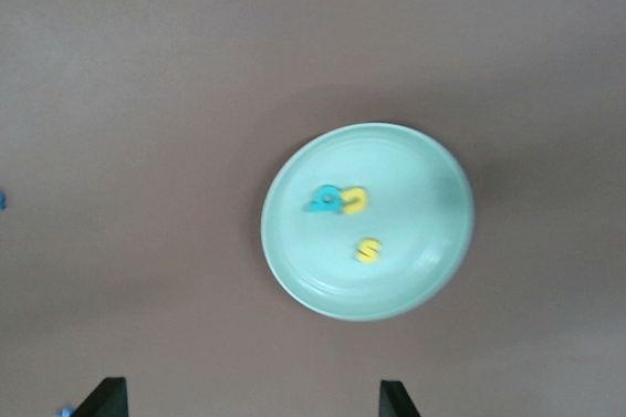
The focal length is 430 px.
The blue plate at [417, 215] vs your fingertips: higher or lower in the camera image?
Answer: The blue plate at [417, 215] is higher in the camera image.
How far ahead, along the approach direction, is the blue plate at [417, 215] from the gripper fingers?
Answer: 10.4 in.
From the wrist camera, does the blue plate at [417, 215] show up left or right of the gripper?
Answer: I'm going with right.
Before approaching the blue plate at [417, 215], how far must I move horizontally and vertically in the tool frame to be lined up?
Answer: Go 5.6 in to the right and 1.9 in up.
